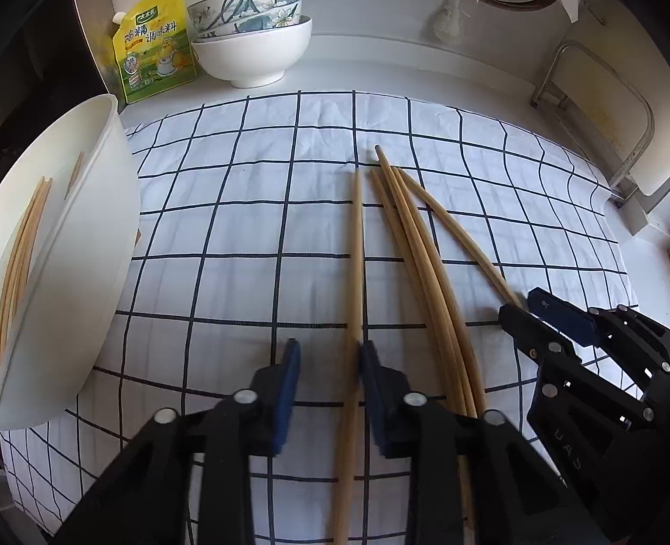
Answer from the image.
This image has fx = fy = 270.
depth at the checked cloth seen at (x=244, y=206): 163 mm
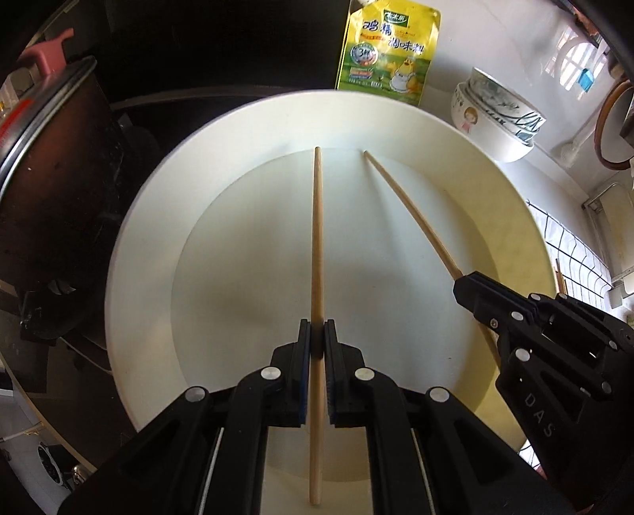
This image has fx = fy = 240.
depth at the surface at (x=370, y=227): 175 mm
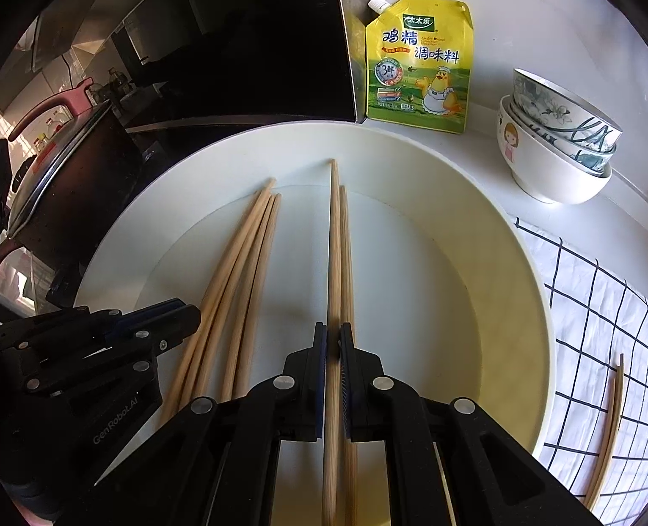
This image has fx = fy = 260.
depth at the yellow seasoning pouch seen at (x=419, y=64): 220 mm
